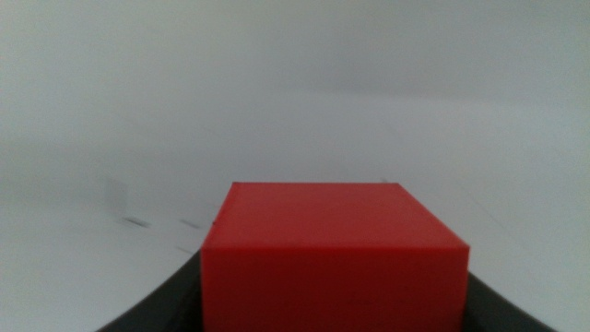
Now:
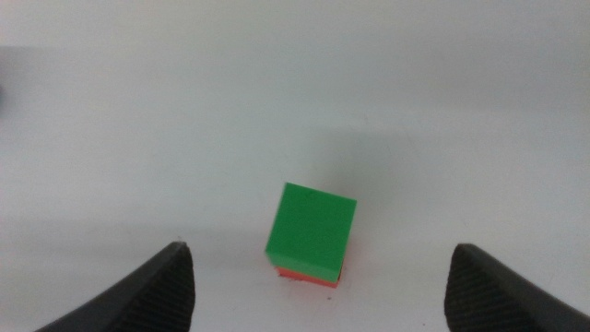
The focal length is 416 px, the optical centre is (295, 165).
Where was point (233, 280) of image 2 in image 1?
[41, 219]
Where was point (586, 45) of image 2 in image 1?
out of view
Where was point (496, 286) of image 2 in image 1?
on the gripper
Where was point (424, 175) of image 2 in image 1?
[356, 50]
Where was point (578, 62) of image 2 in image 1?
out of view
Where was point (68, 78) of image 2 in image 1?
out of view
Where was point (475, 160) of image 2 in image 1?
[440, 26]
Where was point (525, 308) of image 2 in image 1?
on the gripper
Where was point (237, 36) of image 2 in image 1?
out of view
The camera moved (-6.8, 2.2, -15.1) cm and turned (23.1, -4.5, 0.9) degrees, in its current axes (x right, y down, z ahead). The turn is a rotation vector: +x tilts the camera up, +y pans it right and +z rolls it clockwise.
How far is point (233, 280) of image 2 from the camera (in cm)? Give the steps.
Same point in image 1: (41, 219)
Lens distortion: small
With the camera's turn undone = (41, 219) rotated by (-23.1, 4.5, -0.9) degrees = (53, 407)
Shift in x = 53 − 233 = -180 px
Pixels from centre = 53 − 295 = -242 px
Depth = (focal length × move right − pixels from centre × move ahead) / shift = (416 × (-6.8) − (-242) × (-15.1)) / (-180) = (-2828.8 − 3654.2) / (-180) = -6483 / (-180) = 36.0 cm
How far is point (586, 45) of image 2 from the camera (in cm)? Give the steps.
Same point in image 1: out of view, so can't triangulate
Depth by eye ≈ 44.4 cm
